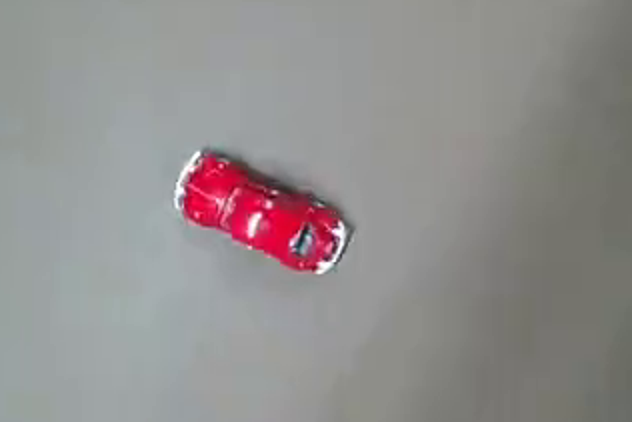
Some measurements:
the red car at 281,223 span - 0.117 meters
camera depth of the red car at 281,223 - 0.500 meters
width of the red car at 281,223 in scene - 0.043 meters
